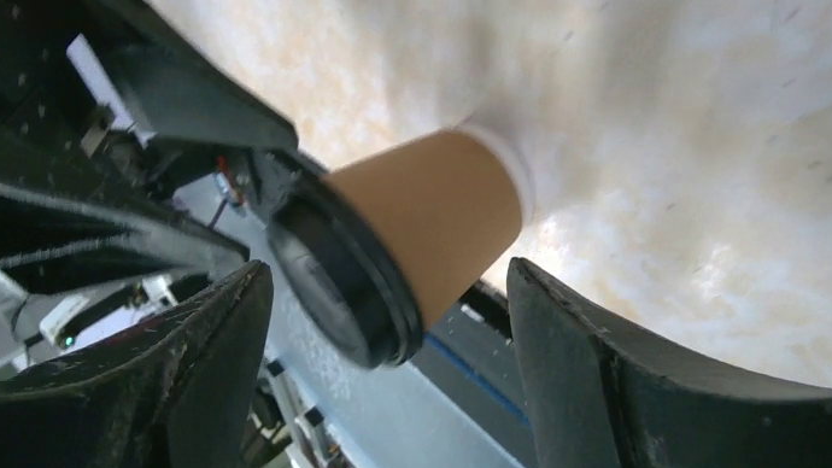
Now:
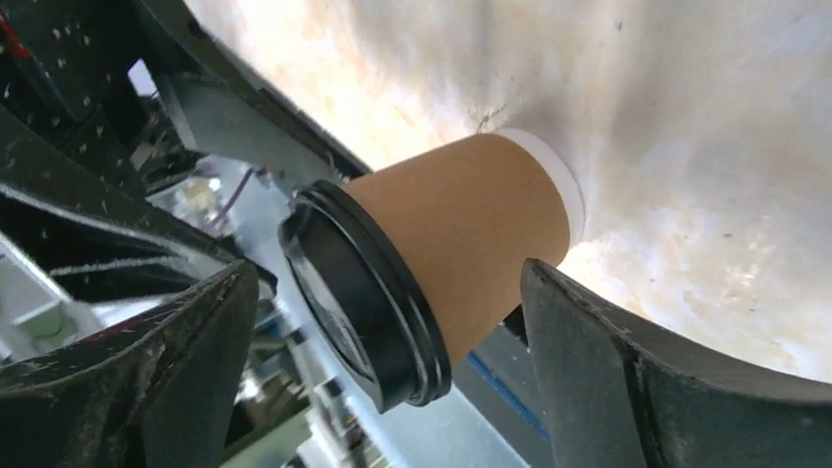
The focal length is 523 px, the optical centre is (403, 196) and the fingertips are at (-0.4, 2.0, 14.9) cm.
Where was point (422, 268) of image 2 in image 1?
[398, 242]
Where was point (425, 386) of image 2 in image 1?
[404, 344]
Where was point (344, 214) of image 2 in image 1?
[327, 198]
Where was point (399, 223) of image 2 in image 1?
[377, 205]
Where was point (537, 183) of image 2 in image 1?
[495, 173]
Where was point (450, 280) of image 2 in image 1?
[422, 253]
